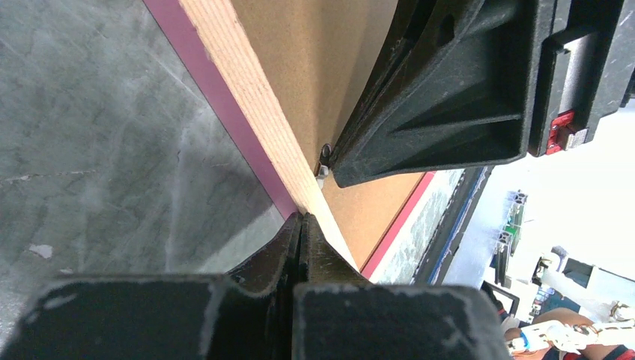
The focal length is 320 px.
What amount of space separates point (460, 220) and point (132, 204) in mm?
417

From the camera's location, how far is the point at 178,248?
0.413 feet

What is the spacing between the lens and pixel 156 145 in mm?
109

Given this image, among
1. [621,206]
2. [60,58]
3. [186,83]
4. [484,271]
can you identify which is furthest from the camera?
[621,206]

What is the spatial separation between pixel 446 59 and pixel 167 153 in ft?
0.33

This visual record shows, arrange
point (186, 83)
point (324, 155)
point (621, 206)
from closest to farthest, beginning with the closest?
point (186, 83) < point (324, 155) < point (621, 206)

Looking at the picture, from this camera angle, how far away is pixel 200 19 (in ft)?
0.31

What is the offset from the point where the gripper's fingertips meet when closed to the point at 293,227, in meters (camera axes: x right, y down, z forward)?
(-0.002, 0.000, -0.028)

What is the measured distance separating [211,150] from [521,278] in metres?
1.17

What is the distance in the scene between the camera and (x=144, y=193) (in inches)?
4.31

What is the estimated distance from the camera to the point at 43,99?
83mm

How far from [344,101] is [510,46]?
0.08m

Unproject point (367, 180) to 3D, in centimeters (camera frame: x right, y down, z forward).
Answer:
(2.2, -0.1, 14.3)

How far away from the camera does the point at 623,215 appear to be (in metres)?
1.88

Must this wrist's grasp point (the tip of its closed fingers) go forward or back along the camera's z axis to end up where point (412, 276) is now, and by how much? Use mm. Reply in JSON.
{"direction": "forward", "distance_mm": 213}

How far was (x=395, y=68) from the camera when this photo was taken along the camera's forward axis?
129 mm

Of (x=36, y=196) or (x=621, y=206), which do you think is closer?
(x=36, y=196)

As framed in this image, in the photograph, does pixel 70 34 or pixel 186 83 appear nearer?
pixel 70 34

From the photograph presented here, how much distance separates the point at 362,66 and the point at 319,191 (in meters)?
0.07

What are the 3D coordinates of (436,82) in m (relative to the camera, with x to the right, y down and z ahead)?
(0.043, -0.035, 0.115)

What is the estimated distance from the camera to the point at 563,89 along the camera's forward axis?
0.10 m

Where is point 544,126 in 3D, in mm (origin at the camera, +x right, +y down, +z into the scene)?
(81, -20, 114)

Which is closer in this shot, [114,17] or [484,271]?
[114,17]

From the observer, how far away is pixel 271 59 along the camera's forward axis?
12.2 cm

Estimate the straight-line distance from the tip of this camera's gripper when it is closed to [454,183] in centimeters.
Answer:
29.1

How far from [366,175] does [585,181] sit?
226.4 cm

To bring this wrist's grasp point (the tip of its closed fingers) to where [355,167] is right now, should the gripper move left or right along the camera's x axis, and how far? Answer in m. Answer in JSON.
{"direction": "right", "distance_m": 0.022}
